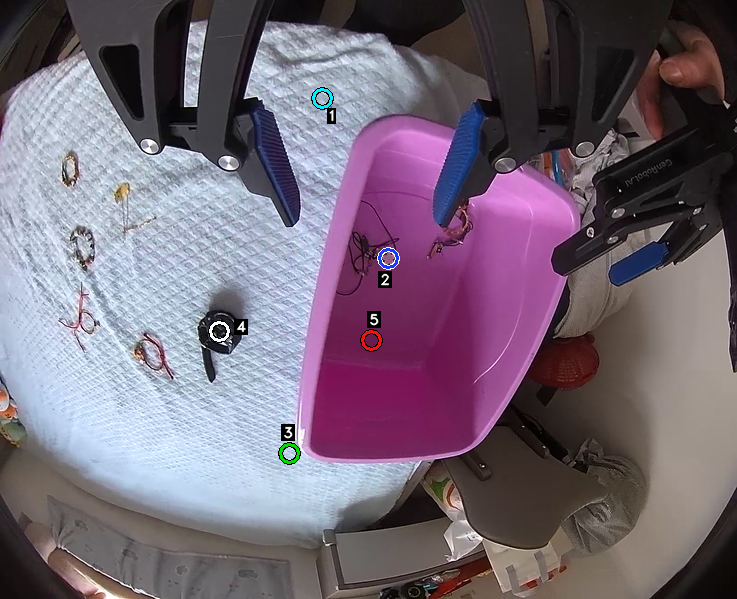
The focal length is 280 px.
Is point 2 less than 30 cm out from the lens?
no
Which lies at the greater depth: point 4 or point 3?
point 3
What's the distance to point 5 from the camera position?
45.1 cm
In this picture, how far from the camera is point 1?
31.4 cm
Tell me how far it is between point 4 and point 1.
34.9 cm
